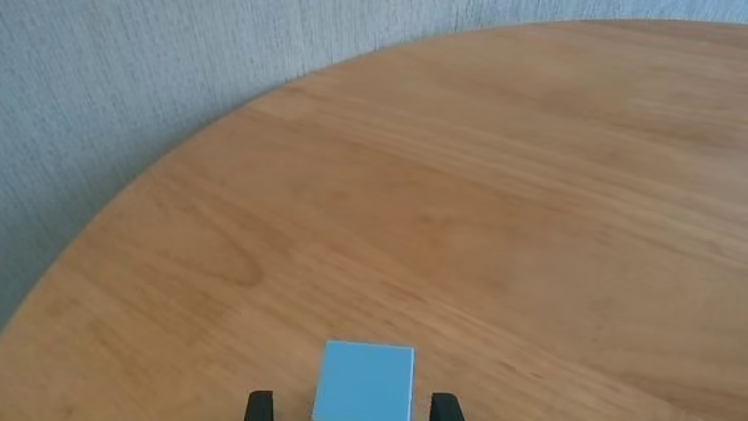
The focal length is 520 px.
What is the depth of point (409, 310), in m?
0.217
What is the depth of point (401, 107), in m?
0.315
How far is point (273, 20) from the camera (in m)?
0.319
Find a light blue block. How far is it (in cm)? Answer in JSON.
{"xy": [364, 400], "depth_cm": 16.0}
